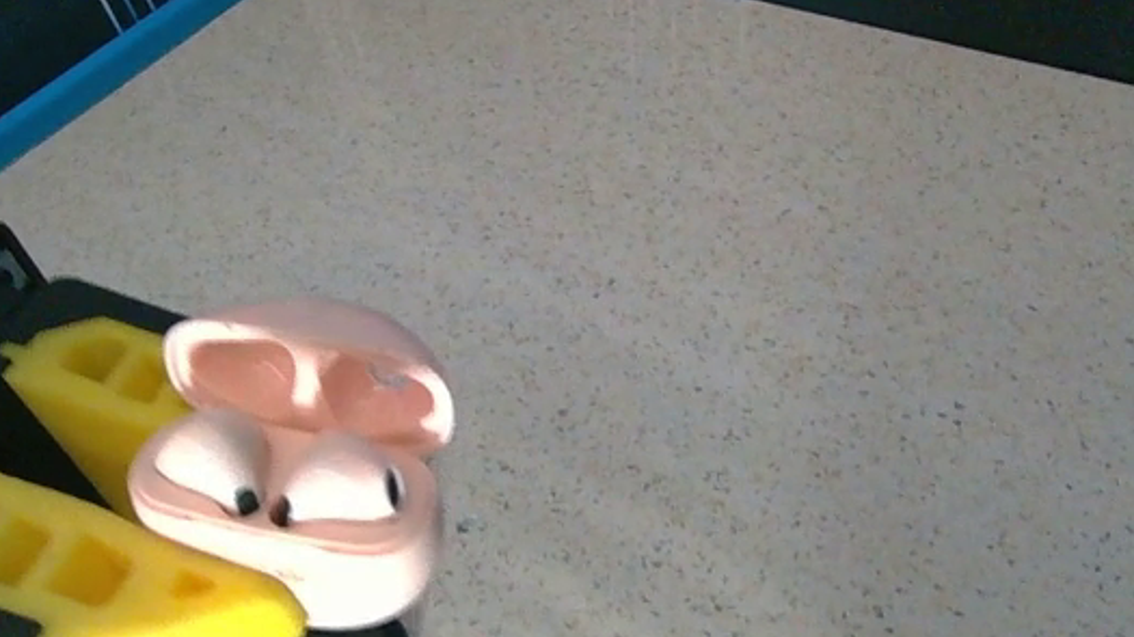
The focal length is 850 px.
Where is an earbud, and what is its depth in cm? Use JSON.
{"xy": [212, 454], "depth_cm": 12.4}
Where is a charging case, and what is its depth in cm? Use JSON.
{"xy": [342, 389], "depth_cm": 13.4}
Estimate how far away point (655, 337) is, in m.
0.414
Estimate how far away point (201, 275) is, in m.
0.497
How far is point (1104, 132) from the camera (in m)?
0.445
